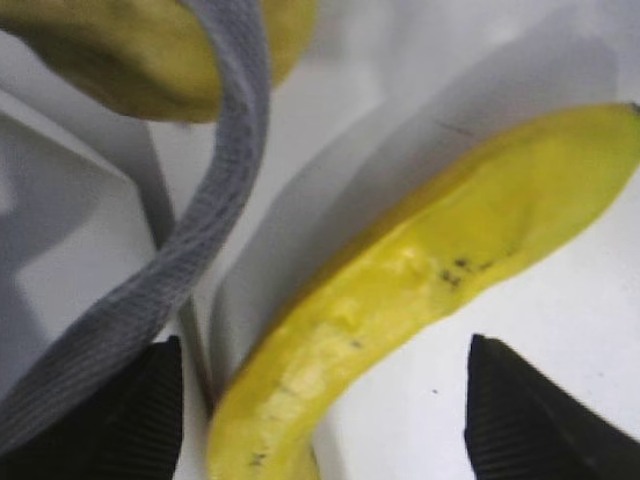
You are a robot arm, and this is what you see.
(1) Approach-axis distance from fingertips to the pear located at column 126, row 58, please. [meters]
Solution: 0.027 m
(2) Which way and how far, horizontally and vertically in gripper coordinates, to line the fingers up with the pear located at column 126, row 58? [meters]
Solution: left 0.039 m, up 0.062 m
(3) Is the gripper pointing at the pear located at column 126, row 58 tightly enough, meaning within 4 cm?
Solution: nope
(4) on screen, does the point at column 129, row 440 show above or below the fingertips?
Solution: below
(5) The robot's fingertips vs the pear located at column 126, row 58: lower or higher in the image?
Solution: lower
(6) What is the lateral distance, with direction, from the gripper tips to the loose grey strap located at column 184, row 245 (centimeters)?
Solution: left 2.5 cm
